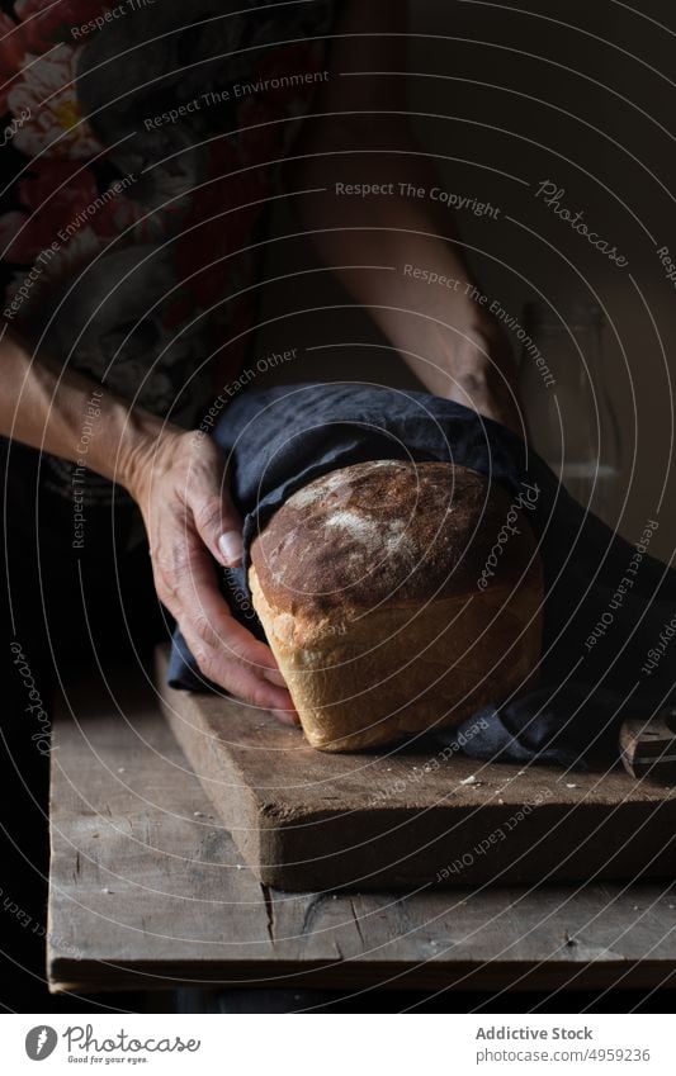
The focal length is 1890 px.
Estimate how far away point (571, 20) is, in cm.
129.8
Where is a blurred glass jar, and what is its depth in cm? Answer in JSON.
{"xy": [572, 402], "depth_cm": 130.2}
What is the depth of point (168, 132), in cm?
108.4
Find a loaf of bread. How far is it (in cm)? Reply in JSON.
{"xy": [396, 600], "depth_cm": 87.8}
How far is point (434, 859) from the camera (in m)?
0.844
